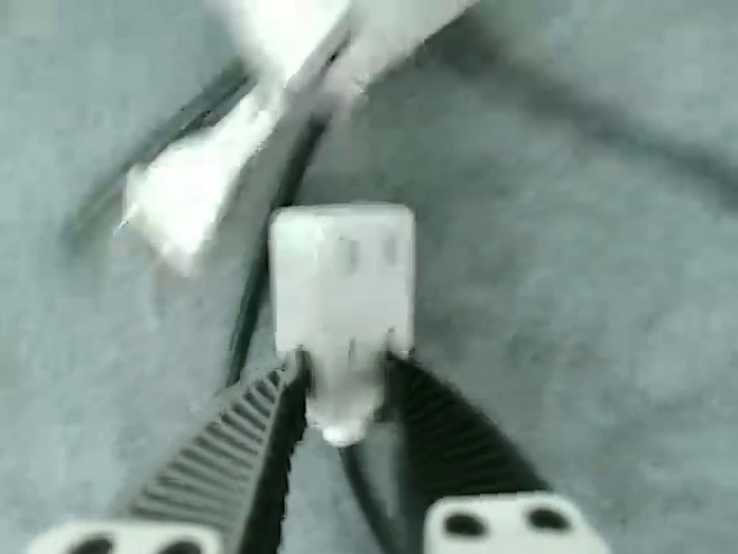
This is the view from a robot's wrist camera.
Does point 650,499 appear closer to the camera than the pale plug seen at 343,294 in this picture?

Nope

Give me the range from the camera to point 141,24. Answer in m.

About 0.122 m

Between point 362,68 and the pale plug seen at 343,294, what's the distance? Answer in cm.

About 5.5 cm

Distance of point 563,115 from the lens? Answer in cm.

About 12.8 cm

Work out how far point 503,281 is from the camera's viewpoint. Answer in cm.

About 13.5 cm

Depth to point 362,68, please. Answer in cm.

About 12.5 cm

